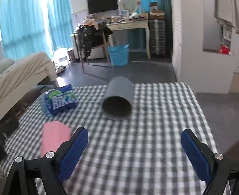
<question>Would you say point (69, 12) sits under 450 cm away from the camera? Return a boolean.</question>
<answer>True</answer>
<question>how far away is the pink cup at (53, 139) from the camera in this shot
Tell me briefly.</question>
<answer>About 20.5 cm from the camera.</answer>
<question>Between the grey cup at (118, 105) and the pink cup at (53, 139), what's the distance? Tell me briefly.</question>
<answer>About 18.4 cm apart.</answer>
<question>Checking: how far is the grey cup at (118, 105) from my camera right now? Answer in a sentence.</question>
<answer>I'd say 33.1 cm.</answer>
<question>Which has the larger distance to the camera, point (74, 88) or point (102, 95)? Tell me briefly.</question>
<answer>Point (74, 88).</answer>
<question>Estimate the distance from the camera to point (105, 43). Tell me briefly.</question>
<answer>181.4 cm.</answer>
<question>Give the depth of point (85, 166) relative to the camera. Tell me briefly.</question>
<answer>About 20.6 cm.</answer>
